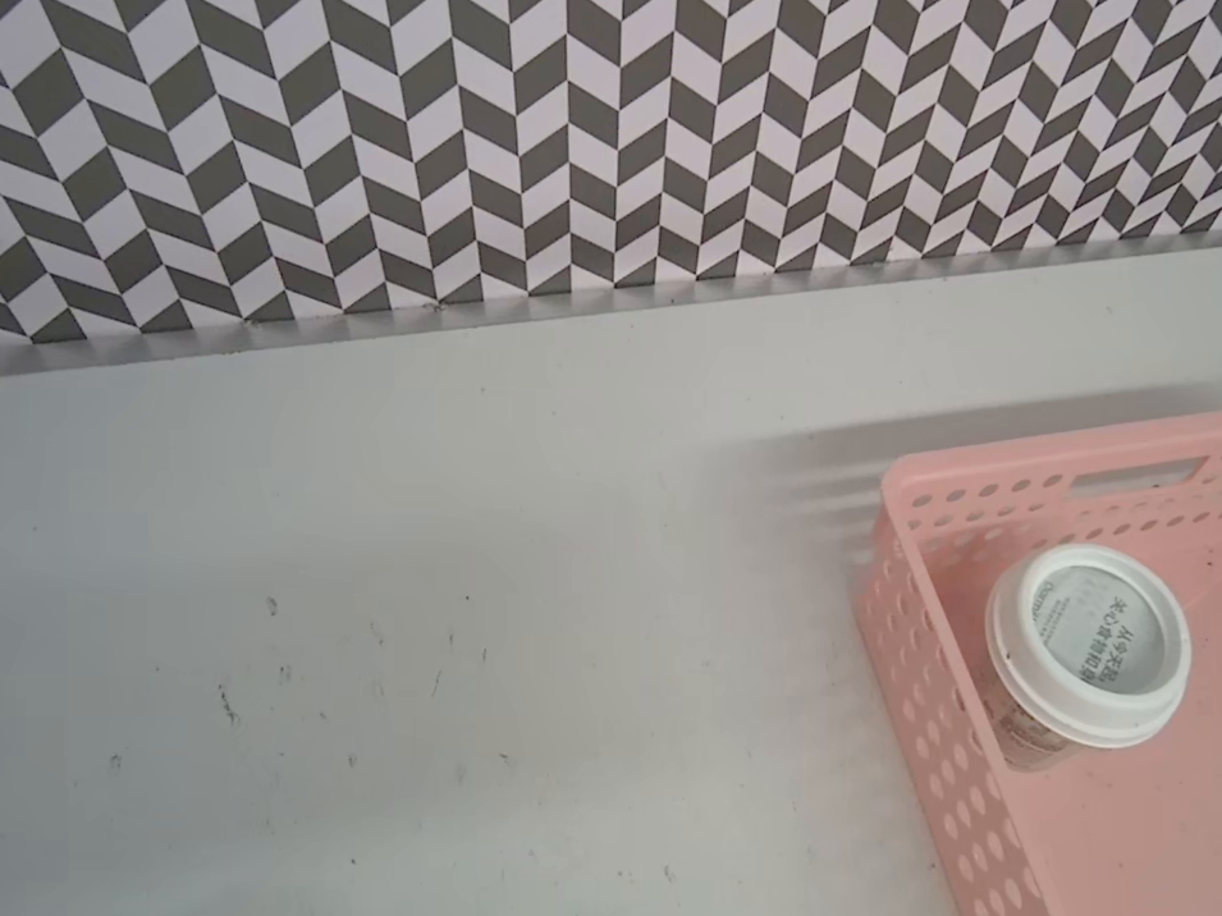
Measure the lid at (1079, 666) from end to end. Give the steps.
True size: about 7.2 cm
Endpoints: (1061, 733), (1113, 551)
Size in pixels = sqrt((1113 - 1061)^2 + (733 - 551)^2) = 189 px
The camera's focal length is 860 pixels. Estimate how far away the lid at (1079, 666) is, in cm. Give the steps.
Depth = focal length * true size / size in pixels = 860 * 7.2 / 189 = 32.8 cm
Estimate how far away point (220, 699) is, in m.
0.345
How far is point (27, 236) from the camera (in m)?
0.401
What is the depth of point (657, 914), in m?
0.317
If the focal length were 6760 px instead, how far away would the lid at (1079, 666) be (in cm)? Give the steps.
Depth = focal length * true size / size in pixels = 6760 * 7.2 / 189 = 257.5 cm
